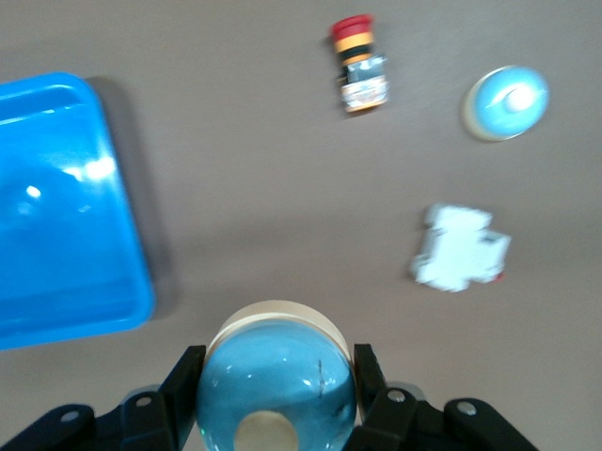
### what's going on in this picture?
a black gripper has a glossy light-blue rounded object between its fingers, above a grey surface with a blue tray and a few small items on it.

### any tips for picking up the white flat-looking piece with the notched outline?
close the gripper gently across its narrower middle part and lift it straight up.

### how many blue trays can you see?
there's just one blue tray.

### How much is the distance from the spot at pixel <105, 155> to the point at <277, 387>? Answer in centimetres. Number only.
31.9

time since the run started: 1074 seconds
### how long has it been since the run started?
it's been 1074 seconds since the run started.

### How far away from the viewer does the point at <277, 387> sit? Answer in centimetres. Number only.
11.3

